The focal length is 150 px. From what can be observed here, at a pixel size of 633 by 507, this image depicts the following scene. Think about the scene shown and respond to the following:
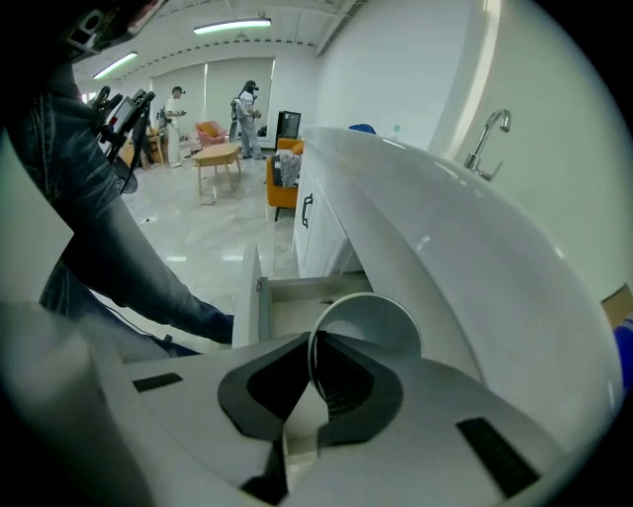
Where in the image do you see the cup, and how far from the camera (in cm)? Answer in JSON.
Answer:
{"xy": [373, 321], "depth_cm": 11.6}

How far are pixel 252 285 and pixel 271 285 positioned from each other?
0.248ft

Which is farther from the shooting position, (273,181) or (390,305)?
(273,181)

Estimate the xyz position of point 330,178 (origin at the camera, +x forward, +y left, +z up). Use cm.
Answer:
(30.3, -3.1, 17.6)

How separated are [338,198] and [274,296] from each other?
21.9cm

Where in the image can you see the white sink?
[465, 239]

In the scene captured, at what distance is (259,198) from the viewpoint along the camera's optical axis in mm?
1513

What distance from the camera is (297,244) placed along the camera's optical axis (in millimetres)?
839

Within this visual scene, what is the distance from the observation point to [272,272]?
3.090ft

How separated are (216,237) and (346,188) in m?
1.188

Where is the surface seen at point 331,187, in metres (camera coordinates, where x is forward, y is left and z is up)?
(0.299, -0.032, 0.152)

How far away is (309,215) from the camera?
0.518 m

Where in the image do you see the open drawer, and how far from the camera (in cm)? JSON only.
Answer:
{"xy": [299, 293], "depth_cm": 27.1}

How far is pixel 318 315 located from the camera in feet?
0.912

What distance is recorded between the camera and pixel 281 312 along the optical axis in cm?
26.9

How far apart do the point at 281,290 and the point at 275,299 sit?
3.2 centimetres

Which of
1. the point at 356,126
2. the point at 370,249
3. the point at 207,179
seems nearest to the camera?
the point at 370,249

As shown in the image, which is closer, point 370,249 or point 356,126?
point 370,249

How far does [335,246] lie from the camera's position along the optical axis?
0.935 ft

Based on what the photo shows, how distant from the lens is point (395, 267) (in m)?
0.134
